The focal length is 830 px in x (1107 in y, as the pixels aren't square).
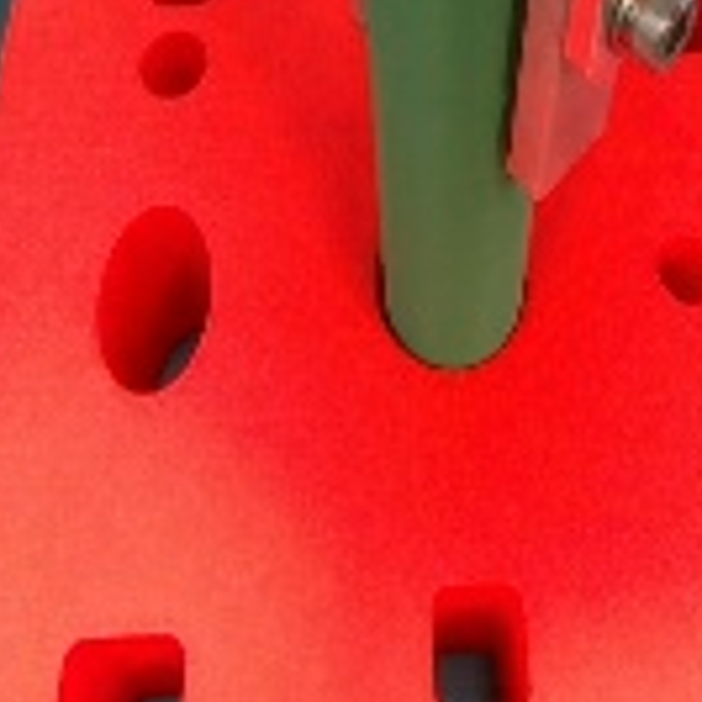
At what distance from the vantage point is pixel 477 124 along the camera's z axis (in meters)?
0.129

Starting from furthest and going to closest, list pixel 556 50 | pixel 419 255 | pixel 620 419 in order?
pixel 620 419, pixel 419 255, pixel 556 50

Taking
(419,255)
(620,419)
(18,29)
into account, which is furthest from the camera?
(18,29)

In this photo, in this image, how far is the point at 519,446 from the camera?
180 millimetres

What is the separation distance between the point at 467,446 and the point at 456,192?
0.054 m

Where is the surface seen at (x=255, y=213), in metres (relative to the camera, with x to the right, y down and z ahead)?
(-0.023, -0.026, 0.205)

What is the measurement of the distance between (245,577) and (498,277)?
6.9 centimetres

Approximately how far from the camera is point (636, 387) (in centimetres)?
18.3

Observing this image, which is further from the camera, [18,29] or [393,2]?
[18,29]

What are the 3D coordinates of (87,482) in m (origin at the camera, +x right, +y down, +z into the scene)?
(-0.056, 0.021, 0.184)

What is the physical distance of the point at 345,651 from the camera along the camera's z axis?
0.168 metres

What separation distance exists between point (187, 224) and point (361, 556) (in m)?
0.078

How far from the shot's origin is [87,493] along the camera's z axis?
0.183 meters

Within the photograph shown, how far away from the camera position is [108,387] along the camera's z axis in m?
0.191

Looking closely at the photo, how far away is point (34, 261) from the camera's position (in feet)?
0.669

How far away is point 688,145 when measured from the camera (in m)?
0.204

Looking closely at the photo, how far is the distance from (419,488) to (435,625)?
0.022 m

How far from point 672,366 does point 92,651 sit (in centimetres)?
13.2

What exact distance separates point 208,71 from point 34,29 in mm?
52

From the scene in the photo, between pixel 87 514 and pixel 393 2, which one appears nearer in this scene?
pixel 393 2

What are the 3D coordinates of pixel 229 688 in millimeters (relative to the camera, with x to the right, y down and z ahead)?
(-23, 48, 168)

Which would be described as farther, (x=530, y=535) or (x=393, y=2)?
(x=530, y=535)

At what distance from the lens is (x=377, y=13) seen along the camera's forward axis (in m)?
0.124
